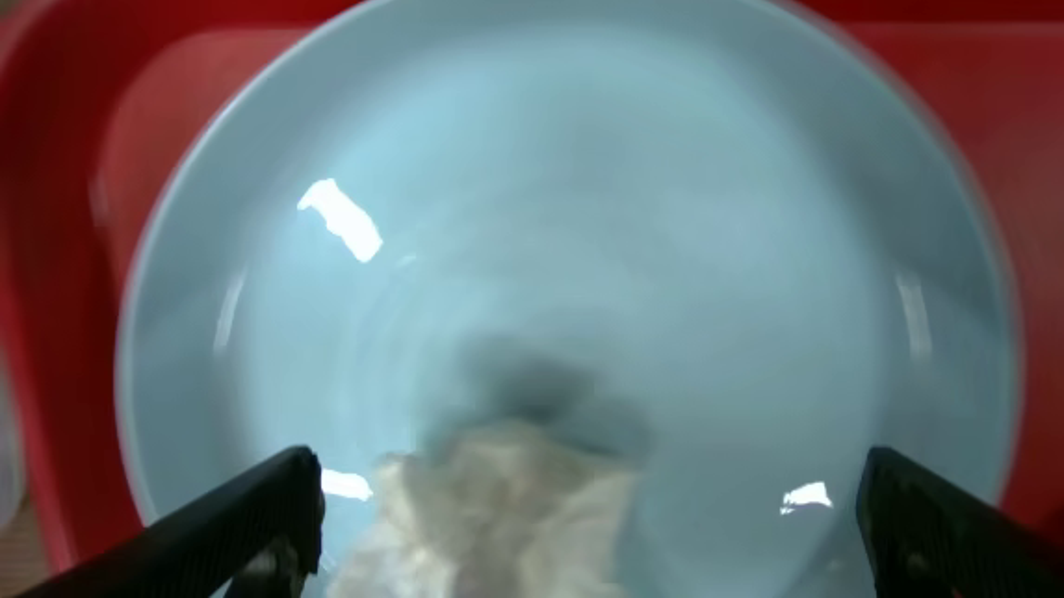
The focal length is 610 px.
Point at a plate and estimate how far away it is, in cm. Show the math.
Pixel: (576, 201)
Opposite edges: (132, 276), (1005, 276)
Size in pixels = 1005 − 132 = 873 px
True size ≈ 17.7 cm
Depth = focal length × true size / size in pixels = 610 × 17.7 / 873 = 12.4 cm
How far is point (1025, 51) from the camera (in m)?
0.14
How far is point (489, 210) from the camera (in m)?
0.14
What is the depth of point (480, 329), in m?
0.14
